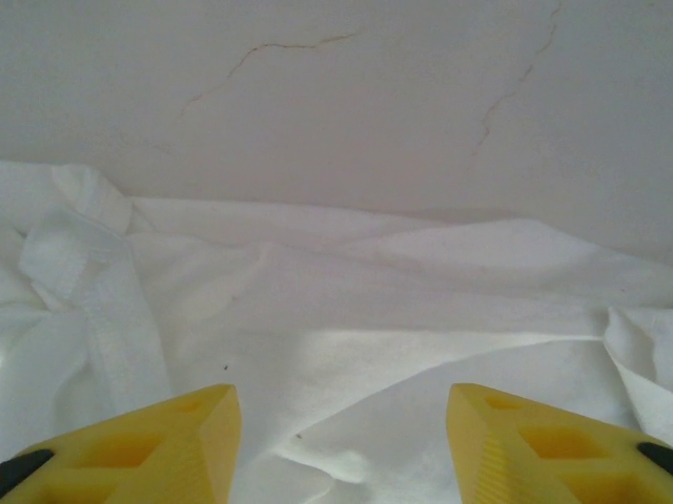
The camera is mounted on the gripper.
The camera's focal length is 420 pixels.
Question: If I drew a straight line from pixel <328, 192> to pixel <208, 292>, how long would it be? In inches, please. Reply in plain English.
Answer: The 3D distance between pixel <328, 192> and pixel <208, 292> comes to 3.4 inches.

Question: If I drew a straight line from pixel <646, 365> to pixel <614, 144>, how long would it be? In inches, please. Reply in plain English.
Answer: The 3D distance between pixel <646, 365> and pixel <614, 144> comes to 6.5 inches.

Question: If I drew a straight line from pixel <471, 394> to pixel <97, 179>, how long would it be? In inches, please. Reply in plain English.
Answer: The 3D distance between pixel <471, 394> and pixel <97, 179> comes to 8.6 inches.

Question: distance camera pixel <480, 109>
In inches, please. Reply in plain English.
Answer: Pixel <480, 109> appears at a camera distance of 10.6 inches.

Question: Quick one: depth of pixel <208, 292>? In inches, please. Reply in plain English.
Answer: The distance between the lens and pixel <208, 292> is 8.4 inches.

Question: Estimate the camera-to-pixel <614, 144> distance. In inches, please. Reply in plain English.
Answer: Along the camera's viewing axis, pixel <614, 144> is 11.0 inches out.

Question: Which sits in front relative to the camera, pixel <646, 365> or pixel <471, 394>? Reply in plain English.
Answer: Of pixel <646, 365> and pixel <471, 394>, the lower depth value goes to pixel <471, 394>.

